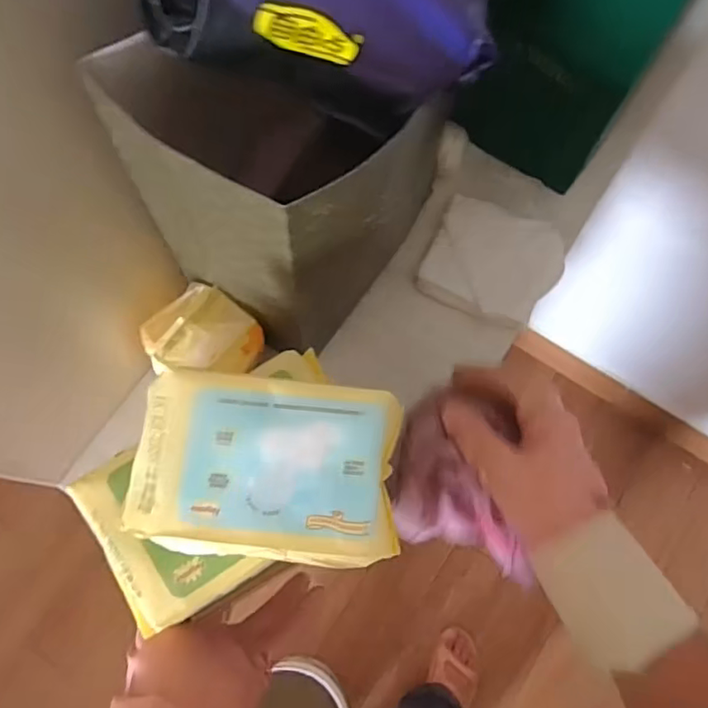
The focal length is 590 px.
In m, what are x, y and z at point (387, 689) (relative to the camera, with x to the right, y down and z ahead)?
(0.062, 0.607, 1.025)

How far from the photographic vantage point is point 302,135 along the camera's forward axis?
299 mm

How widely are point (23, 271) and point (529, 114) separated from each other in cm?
40.6

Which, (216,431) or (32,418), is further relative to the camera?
(32,418)

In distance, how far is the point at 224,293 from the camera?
428mm

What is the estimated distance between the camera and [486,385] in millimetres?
380

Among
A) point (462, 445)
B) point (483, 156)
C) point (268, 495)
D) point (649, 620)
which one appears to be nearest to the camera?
point (268, 495)

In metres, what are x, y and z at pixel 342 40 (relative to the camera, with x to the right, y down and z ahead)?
(-0.004, -0.120, 0.232)

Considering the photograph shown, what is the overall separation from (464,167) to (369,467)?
365 millimetres

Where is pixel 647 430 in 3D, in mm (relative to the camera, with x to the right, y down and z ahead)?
(586, 154, 1122)

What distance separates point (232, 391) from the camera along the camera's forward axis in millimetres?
272

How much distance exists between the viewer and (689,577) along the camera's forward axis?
1106mm

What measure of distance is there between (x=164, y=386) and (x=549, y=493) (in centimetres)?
22.3

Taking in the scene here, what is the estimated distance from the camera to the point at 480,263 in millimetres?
518

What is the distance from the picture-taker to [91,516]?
1.025 feet

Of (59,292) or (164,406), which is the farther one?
(59,292)

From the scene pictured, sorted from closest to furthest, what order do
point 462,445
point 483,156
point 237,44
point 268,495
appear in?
point 237,44
point 268,495
point 462,445
point 483,156

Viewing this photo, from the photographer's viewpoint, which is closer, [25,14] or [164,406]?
[164,406]

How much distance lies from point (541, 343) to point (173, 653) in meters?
1.021

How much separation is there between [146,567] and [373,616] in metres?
0.853

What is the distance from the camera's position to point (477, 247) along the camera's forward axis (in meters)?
0.522

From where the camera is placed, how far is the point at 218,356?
1.406 ft

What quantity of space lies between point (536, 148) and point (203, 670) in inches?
19.00
